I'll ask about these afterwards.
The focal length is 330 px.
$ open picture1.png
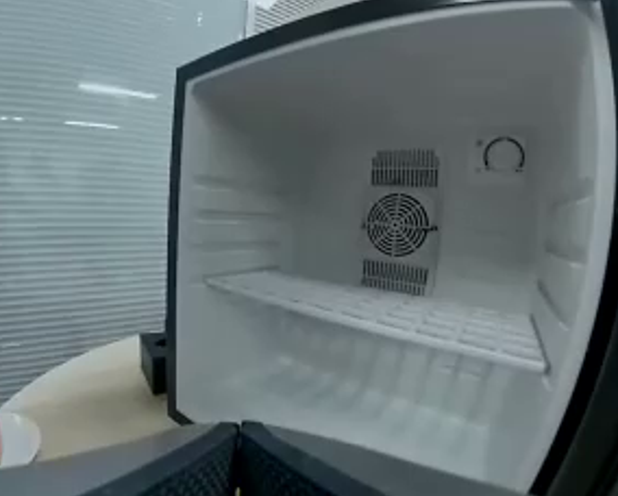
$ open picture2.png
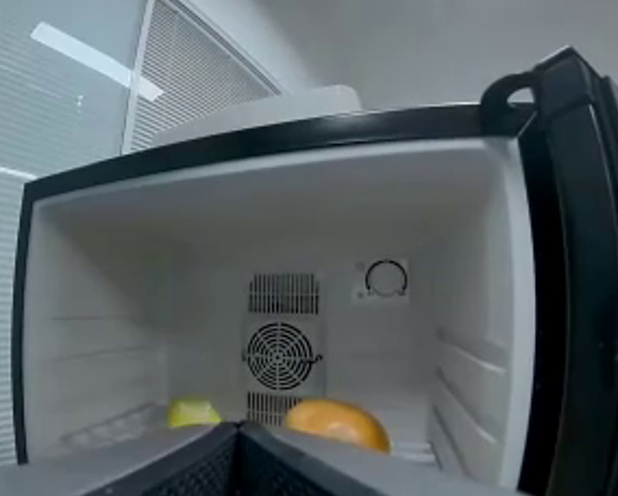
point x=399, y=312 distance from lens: 37 cm
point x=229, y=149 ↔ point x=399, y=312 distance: 26 cm
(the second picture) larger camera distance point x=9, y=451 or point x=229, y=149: point x=9, y=451
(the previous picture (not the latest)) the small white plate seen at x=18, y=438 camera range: 29 cm
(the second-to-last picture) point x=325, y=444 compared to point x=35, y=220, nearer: point x=325, y=444
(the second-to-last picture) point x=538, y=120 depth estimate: 33 cm
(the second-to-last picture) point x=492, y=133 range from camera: 37 cm
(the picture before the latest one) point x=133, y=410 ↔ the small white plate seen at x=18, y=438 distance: 18 cm
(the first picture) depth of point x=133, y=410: 43 cm
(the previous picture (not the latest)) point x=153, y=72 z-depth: 82 cm
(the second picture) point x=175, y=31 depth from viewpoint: 118 cm
